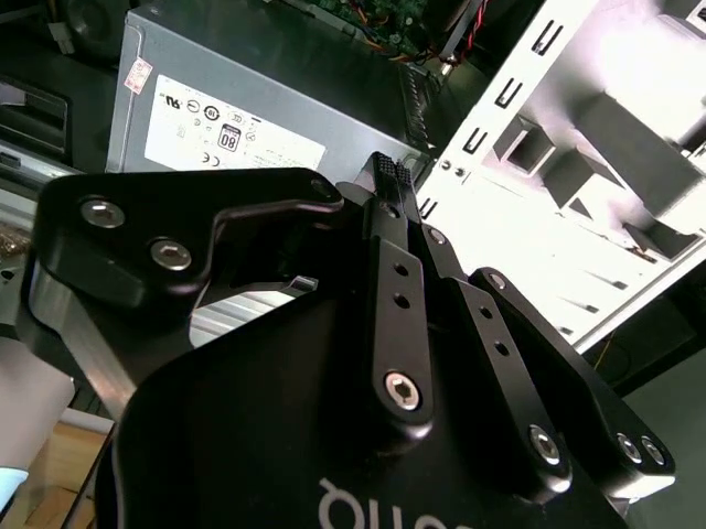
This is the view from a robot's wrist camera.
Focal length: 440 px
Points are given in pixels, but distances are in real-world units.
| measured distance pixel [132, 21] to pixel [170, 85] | 3 centimetres |
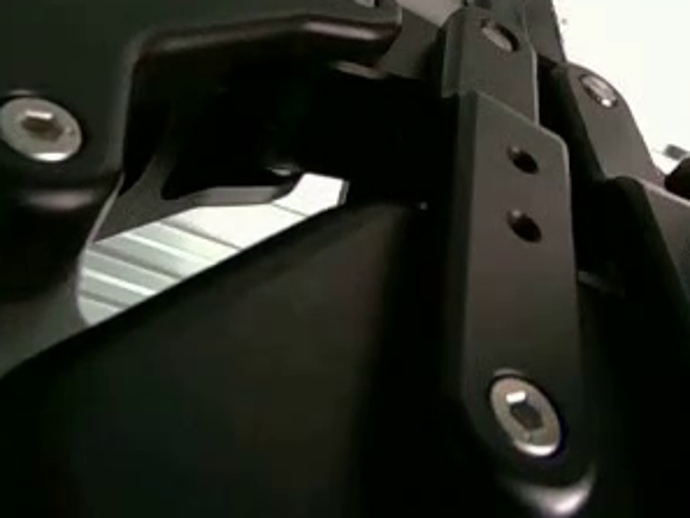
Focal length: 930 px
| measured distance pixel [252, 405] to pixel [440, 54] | 7 centimetres |
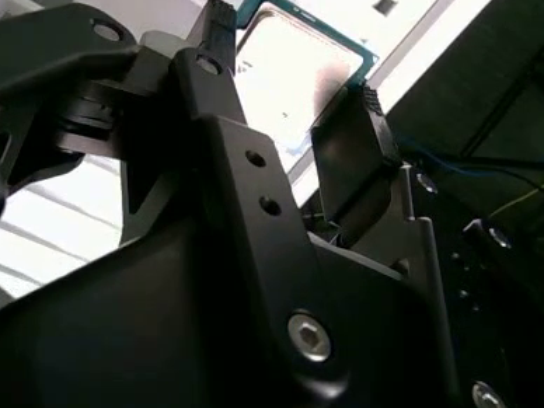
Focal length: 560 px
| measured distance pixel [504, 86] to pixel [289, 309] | 131 centimetres |
